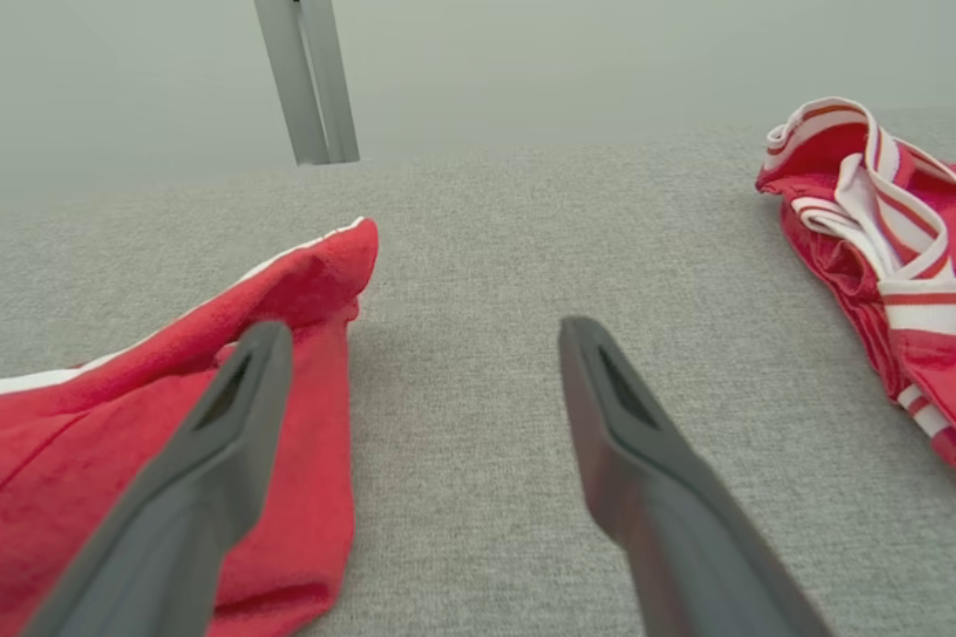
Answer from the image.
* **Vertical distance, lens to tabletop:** 0.181 meters
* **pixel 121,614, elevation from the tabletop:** 0.123 meters
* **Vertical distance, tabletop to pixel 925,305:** 0.032 meters
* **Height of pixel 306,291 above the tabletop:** 0.046 meters
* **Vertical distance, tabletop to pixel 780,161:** 0.021 meters
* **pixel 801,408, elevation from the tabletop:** 0.000 meters
